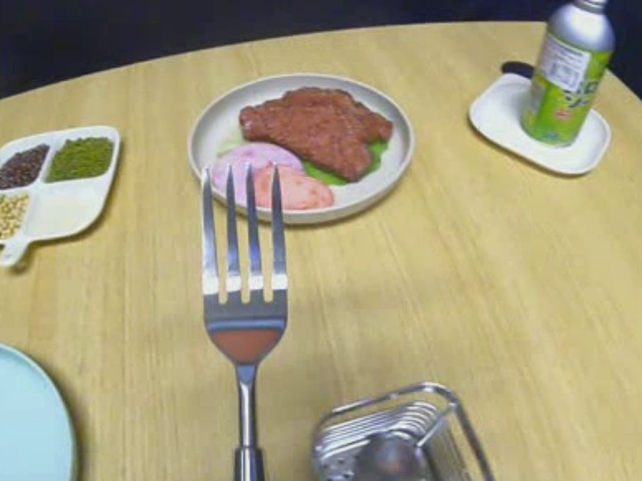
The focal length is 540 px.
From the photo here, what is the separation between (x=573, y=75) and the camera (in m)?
0.42

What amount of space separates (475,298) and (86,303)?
0.30 meters

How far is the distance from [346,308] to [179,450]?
16.3 cm

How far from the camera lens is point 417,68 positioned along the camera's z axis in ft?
1.97

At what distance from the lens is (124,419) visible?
333 millimetres

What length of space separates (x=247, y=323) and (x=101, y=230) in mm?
345

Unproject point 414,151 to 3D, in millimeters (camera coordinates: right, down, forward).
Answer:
(89, -97, 500)

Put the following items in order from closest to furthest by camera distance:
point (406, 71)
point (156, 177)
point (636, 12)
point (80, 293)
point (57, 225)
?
point (80, 293) → point (57, 225) → point (156, 177) → point (406, 71) → point (636, 12)

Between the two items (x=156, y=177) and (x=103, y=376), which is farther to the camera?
(x=156, y=177)

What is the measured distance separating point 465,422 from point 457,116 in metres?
0.36

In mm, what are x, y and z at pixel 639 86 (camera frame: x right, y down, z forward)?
(607, -346, 861)

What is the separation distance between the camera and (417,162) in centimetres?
48.9

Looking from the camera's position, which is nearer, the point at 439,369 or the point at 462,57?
the point at 439,369

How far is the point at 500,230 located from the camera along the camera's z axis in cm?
43.3

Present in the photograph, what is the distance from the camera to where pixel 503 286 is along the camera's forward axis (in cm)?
39.5

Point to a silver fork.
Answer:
(245, 283)

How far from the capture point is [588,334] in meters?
0.36

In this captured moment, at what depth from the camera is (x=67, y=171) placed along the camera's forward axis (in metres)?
0.49

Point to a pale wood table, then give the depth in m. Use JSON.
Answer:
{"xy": [603, 339], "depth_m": 0.361}
